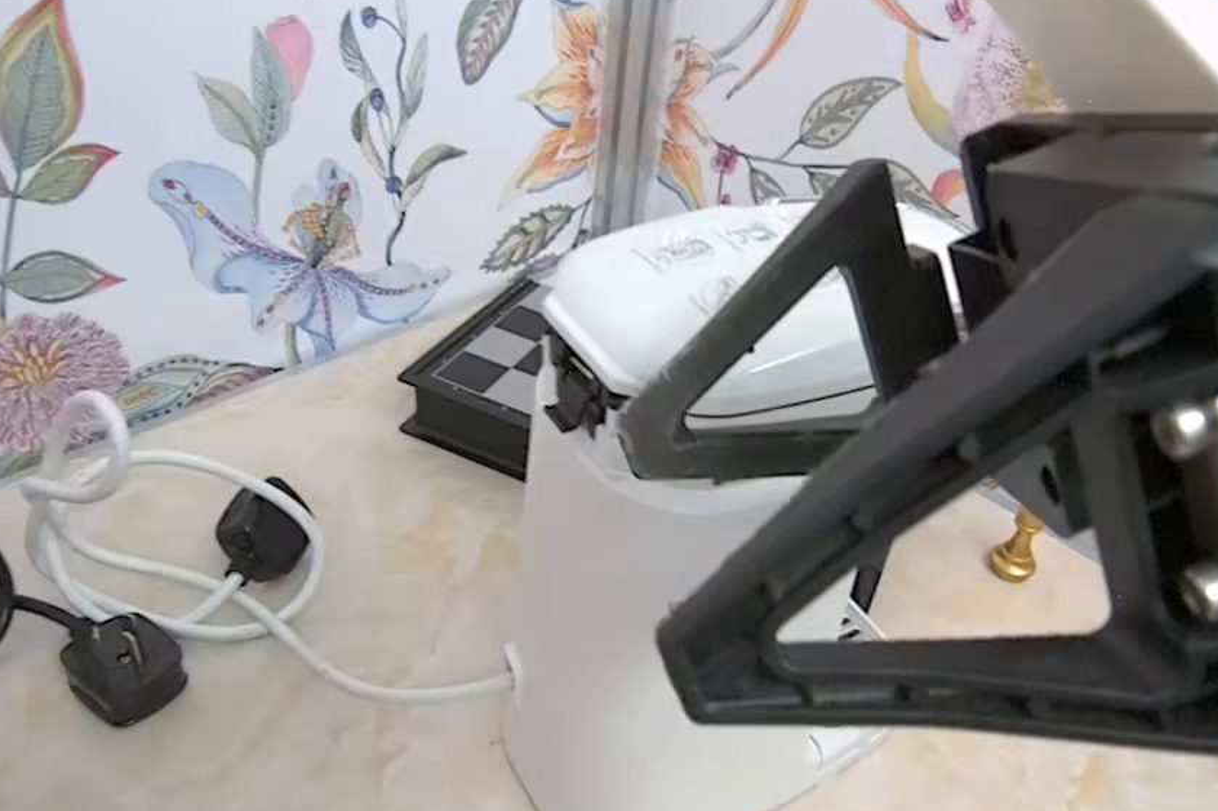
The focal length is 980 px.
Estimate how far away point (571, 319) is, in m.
0.321
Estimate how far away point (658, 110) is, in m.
0.826
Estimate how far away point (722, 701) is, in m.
0.126
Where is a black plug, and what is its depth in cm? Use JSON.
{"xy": [125, 672], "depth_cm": 43.4}
